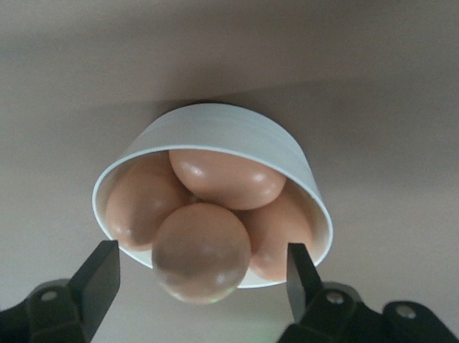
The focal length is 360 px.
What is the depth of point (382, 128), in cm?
18.2
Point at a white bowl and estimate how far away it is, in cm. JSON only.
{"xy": [218, 127], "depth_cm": 15.3}
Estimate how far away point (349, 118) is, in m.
0.180
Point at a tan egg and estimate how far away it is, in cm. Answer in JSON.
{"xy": [236, 183], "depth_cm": 15.5}
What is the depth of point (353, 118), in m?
0.180
